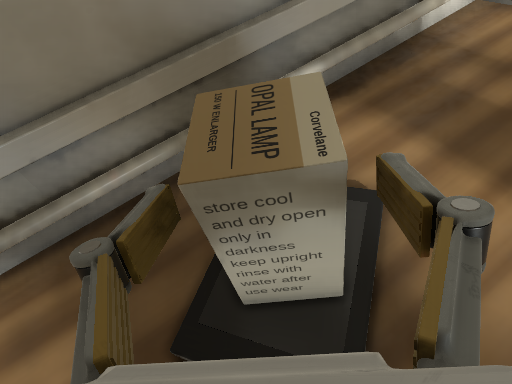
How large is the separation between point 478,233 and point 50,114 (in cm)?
27.9

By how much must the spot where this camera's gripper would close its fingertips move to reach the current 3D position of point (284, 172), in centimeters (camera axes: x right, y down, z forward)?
(0.3, -1.0, -5.0)

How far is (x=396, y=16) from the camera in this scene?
1.223 ft

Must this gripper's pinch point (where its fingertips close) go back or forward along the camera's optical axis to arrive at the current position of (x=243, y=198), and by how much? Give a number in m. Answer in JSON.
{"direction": "back", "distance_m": 0.038}

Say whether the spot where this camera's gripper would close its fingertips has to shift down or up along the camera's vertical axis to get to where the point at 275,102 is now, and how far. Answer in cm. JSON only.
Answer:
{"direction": "up", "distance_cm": 4.6}

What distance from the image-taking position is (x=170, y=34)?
263 mm

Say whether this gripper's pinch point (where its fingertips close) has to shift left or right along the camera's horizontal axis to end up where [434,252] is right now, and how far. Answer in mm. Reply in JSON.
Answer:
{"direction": "right", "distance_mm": 46}

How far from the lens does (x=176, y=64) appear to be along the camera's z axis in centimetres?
26.3

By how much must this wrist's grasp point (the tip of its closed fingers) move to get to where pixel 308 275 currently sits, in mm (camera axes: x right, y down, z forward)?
(23, 47, 15)

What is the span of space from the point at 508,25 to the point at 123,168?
0.51m

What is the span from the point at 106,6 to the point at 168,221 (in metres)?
0.17

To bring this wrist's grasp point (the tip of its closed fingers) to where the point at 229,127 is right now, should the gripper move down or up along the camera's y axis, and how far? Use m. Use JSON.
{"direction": "up", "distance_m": 0.032}

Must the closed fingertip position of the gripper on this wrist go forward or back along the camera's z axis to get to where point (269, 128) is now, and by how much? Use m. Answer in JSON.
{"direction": "back", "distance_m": 0.033}

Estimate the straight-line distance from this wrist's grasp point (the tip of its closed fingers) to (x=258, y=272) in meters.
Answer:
0.05

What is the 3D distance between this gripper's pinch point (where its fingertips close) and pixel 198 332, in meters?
0.11

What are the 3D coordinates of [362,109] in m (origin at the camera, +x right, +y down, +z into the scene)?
(0.120, -0.093, 0.355)

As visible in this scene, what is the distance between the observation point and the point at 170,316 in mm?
236

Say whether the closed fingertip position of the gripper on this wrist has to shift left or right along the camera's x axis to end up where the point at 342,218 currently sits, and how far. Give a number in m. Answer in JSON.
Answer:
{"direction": "right", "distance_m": 0.032}

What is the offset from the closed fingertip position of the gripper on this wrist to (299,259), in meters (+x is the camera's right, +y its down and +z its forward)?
(0.016, 0.035, 0.001)

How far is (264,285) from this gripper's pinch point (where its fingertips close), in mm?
61
